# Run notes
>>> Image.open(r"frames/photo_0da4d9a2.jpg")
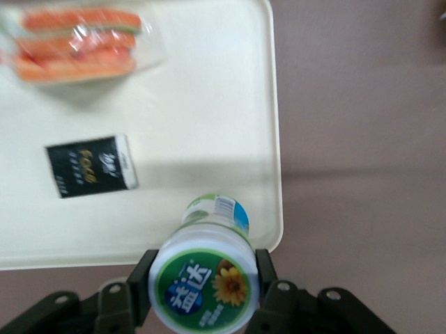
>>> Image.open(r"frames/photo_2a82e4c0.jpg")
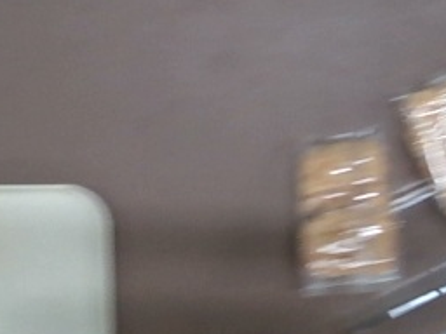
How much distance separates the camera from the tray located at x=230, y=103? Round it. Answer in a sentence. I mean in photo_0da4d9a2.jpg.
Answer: From the lens, the tray located at x=230, y=103 is about 10 in away.
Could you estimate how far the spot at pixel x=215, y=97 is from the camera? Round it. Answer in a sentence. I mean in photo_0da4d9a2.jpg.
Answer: In camera coordinates, the spot at pixel x=215, y=97 has a depth of 10 in.
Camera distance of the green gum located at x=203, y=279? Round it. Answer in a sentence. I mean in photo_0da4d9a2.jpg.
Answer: The green gum located at x=203, y=279 has a depth from the camera of 5 in.
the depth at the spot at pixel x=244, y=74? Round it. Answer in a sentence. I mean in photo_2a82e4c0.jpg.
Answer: The estimated depth of the spot at pixel x=244, y=74 from the camera is 20 in.
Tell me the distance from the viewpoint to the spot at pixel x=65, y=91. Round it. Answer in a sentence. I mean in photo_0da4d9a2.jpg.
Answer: The spot at pixel x=65, y=91 sits 11 in from the camera.
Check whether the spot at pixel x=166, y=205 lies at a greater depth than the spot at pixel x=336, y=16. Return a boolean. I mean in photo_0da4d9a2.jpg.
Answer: True
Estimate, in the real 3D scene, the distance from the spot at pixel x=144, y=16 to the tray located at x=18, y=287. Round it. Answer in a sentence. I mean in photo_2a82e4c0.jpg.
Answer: distance from the spot at pixel x=144, y=16 to the tray located at x=18, y=287 is roughly 9 in
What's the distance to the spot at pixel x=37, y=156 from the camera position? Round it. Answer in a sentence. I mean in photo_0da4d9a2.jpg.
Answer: The range from the camera to the spot at pixel x=37, y=156 is 11 in.
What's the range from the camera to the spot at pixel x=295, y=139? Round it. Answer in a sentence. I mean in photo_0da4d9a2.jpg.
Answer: The scene depth at the spot at pixel x=295, y=139 is 11 in.
